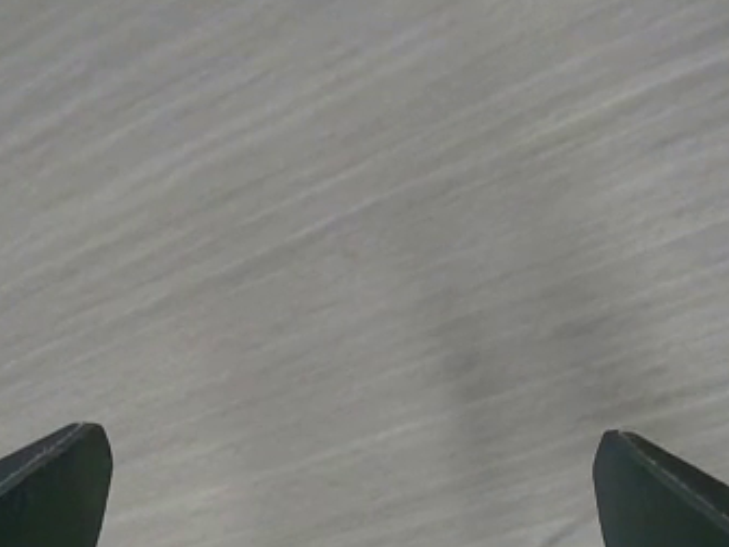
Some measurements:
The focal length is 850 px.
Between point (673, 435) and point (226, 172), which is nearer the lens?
point (673, 435)
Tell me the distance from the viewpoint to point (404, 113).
~322 millimetres
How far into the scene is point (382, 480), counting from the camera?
~309 millimetres
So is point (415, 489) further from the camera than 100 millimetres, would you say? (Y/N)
Y
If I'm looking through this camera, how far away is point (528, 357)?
~293 millimetres
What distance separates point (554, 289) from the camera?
~293 millimetres
